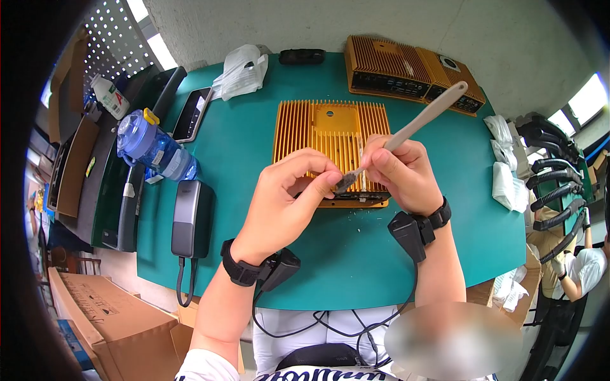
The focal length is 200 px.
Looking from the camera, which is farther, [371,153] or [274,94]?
[274,94]

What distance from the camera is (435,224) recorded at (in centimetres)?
21.7

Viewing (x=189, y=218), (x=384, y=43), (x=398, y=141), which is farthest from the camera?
(x=384, y=43)

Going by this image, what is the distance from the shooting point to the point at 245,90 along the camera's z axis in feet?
1.140

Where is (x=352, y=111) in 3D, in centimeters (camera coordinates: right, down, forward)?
(4.8, -14.4, 30.1)

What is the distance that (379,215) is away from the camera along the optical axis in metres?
0.316

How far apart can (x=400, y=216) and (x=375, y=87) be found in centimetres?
30.2

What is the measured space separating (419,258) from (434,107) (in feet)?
0.602

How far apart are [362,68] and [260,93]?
0.749 feet

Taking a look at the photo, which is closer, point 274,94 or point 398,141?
point 398,141

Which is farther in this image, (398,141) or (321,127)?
(321,127)

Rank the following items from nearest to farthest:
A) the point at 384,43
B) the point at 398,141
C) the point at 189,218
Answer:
the point at 398,141 < the point at 189,218 < the point at 384,43

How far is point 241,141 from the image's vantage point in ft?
1.140

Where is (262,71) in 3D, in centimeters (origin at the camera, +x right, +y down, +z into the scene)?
(-13.7, -28.4, 35.6)

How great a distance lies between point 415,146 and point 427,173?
0.034 meters

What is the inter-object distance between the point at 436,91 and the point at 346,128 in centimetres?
28.0

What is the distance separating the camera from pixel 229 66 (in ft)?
1.148

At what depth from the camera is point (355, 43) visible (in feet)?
1.133

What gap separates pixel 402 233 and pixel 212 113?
1.446ft

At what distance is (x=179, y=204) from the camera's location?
0.864ft

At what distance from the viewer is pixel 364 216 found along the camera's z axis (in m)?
0.317

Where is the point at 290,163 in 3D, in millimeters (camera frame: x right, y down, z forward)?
(-32, -33, 183)

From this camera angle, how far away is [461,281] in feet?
0.745
